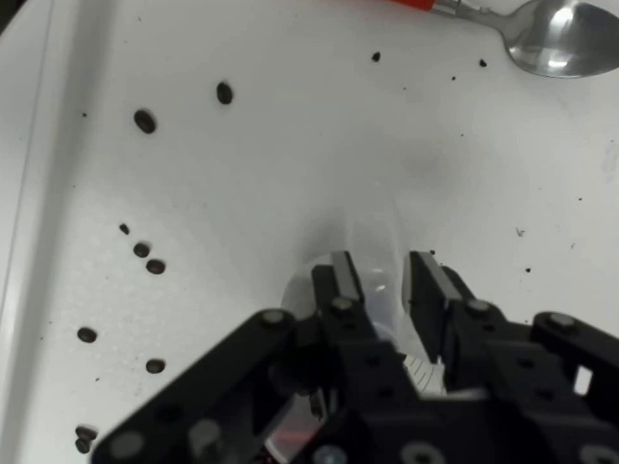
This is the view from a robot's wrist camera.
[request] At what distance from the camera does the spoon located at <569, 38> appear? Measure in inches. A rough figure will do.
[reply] 10 in or so.
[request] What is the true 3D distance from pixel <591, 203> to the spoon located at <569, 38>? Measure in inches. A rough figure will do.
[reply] It's about 4 in.
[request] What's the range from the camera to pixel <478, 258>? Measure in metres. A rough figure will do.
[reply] About 0.31 m.
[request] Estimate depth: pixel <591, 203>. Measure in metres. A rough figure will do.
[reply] Looks like 0.31 m.
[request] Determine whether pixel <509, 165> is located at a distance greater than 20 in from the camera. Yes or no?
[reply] no
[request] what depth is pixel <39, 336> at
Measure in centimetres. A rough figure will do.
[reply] It's roughly 27 cm from the lens.
